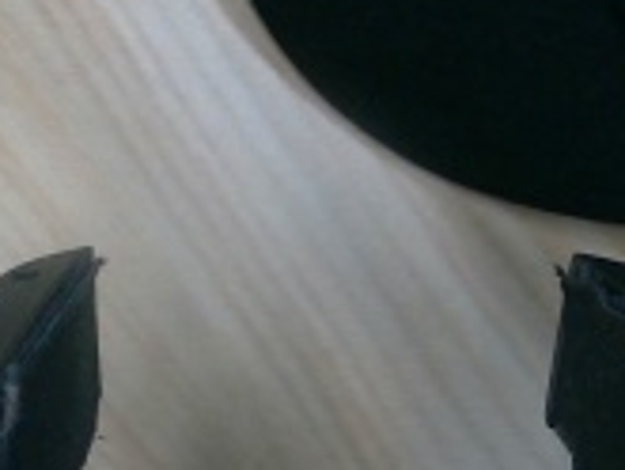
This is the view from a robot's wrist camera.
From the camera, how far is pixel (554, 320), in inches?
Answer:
6.0
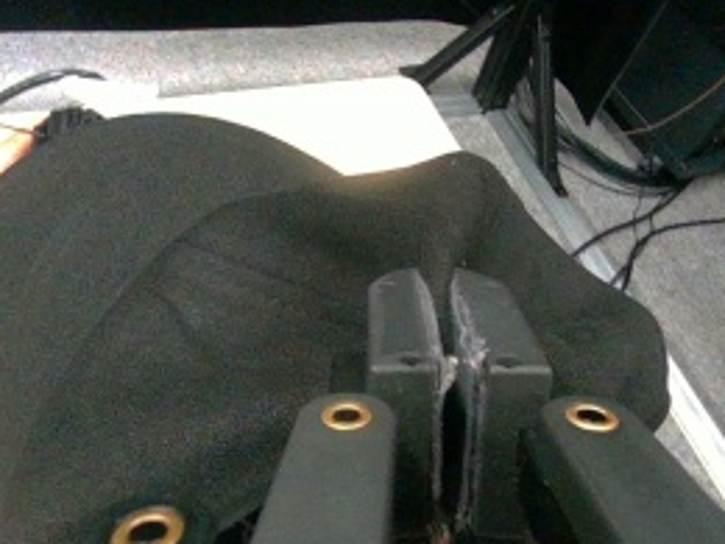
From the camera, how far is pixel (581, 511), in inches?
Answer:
2.4
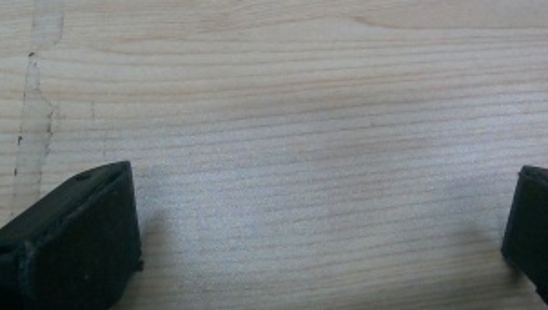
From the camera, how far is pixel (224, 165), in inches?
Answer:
4.8
